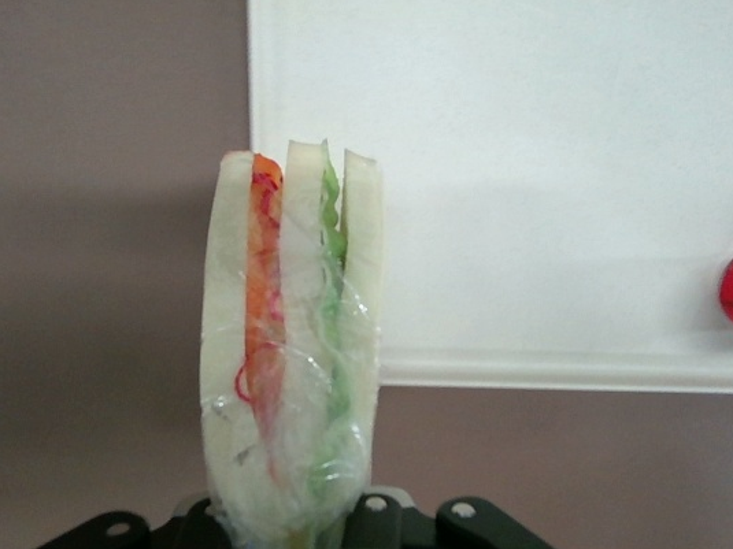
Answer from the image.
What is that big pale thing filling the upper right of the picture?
It looks like a white tray with a raised rim.
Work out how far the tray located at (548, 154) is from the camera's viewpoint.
287 mm
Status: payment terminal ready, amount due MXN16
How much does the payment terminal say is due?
The amount due is MXN16.
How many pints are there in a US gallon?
There are eight pints in a US gallon.
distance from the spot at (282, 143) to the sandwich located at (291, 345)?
190 mm
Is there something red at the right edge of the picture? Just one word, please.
Yes
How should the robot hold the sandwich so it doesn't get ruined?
Grip it gently and evenly so the soft bread and filling aren't squashed.
